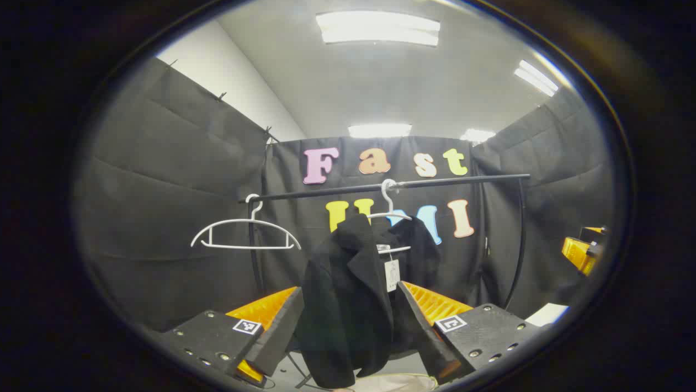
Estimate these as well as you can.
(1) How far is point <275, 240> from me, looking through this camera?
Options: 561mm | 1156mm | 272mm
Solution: 1156mm
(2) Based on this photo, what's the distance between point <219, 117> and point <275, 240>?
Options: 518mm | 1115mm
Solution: 1115mm
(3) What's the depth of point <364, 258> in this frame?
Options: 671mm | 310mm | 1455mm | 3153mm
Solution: 310mm
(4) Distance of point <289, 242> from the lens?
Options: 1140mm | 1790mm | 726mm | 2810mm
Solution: 1140mm
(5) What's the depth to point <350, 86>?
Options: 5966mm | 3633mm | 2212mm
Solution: 2212mm
